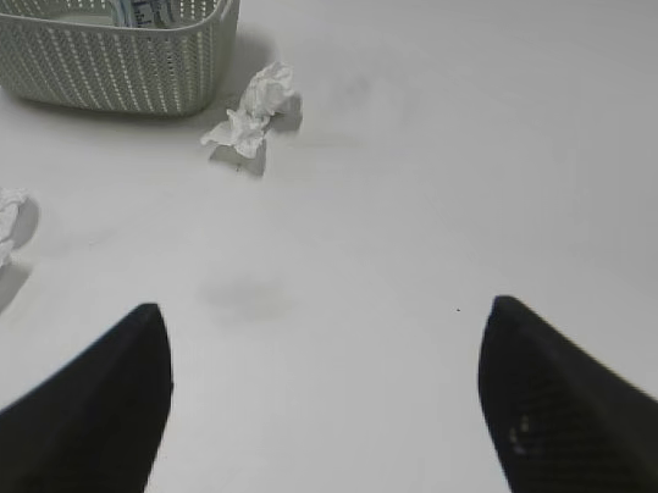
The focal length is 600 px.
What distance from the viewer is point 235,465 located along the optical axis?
1.016 ft

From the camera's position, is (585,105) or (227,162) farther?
(585,105)

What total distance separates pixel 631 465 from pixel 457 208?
0.357 m

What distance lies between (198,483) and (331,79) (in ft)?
1.094

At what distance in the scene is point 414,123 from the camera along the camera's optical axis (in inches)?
18.56

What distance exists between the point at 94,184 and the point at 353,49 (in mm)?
252

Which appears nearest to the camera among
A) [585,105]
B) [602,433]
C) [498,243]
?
[602,433]

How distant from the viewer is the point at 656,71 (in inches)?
20.30

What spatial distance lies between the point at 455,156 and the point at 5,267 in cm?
31.6

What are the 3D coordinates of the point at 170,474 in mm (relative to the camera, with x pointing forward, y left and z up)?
(307, 79, -114)

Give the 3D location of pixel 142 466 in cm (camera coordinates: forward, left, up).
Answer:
(10.6, 3.2, -3.8)

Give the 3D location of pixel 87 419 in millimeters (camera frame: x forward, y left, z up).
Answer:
(84, 33, -24)

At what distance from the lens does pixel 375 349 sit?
0.349 meters

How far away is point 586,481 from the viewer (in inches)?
3.14

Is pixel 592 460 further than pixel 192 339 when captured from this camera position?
No

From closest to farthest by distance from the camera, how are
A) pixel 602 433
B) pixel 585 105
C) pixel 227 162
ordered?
1. pixel 602 433
2. pixel 227 162
3. pixel 585 105

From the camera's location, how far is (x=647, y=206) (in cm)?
42.0

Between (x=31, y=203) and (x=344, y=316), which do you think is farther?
(x=31, y=203)

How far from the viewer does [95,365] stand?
0.094m

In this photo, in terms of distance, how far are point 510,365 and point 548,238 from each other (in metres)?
0.320

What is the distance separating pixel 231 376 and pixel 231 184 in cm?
14.9

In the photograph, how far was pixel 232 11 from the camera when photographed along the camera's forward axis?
43.7 centimetres

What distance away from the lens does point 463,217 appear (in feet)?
1.351
